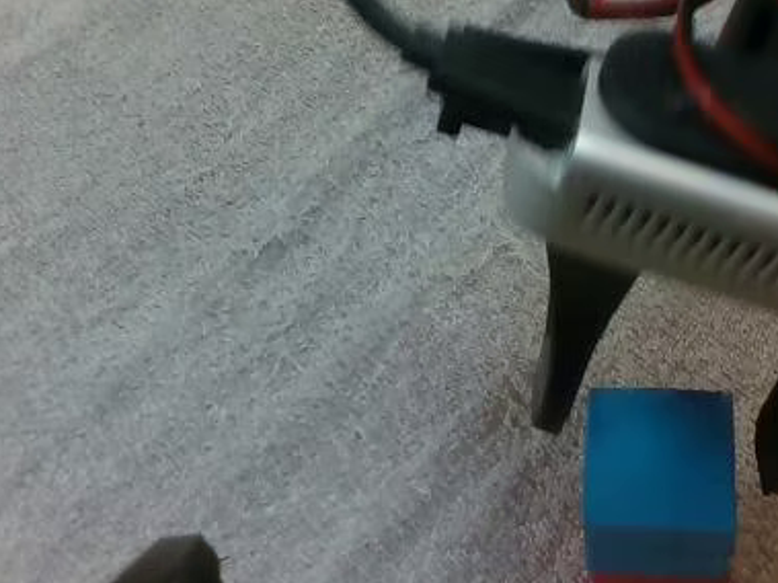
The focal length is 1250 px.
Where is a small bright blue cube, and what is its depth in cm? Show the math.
Pixel: (659, 446)
Endpoints: (657, 574), (664, 391)
Apparent size = √((664 - 657)² + (574 - 391)²) = 183 px
Actual size ≈ 4.9 cm
Distance from the camera = focal length × actual size / apparent size = 1250 × 4.9 / 183 = 33.5 cm
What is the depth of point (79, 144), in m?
0.494
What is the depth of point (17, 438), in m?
0.429
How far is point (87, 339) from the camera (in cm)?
44.7
